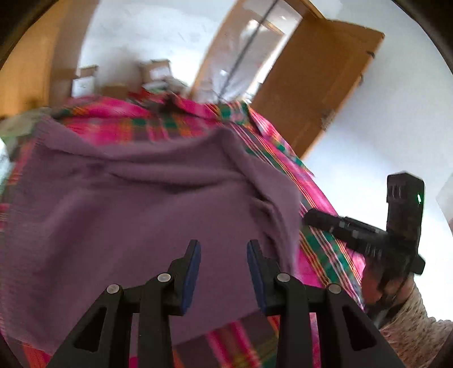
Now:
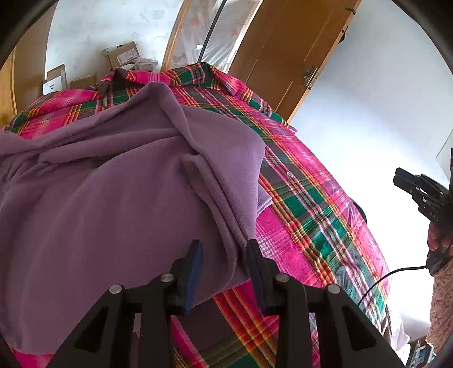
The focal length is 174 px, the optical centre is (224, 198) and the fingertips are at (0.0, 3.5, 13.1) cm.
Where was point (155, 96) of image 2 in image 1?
[219, 138]
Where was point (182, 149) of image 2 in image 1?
[249, 193]
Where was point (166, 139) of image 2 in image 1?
[235, 182]
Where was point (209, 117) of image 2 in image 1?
[264, 167]
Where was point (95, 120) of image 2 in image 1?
[169, 149]
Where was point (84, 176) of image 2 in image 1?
[156, 199]
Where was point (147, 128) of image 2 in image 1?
[214, 167]
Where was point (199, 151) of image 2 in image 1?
[268, 199]
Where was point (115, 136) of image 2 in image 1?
[184, 168]
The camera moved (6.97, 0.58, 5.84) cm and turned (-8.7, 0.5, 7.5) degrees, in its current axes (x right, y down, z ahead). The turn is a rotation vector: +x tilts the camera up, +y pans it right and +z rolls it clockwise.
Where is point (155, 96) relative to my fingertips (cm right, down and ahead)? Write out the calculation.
Same point in image 1: (219, 138)
Lens distortion: too large to triangulate
Depth by eye: about 17.2 cm
Right of the camera: about -8.4 cm
Down from the camera: about -12.4 cm
Offset = (right, down, depth) - fingertips = (-8.4, -12.4, 17.2) - (0.0, 3.5, 13.1) = (-8.4, -15.9, 4.1) cm
Would the fingertips close on that exact spot? no
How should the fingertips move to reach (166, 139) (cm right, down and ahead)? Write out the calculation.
Same point in image 1: (235, 182)
Lens distortion: too large to triangulate
Depth by eye: about 15.0 cm
Right of the camera: about -5.5 cm
Down from the camera: about -5.5 cm
Offset = (right, down, depth) - fingertips = (-5.5, -5.5, 15.0) - (0.0, 3.5, 13.1) = (-5.5, -9.0, 1.9) cm
Would the fingertips close on that exact spot? no
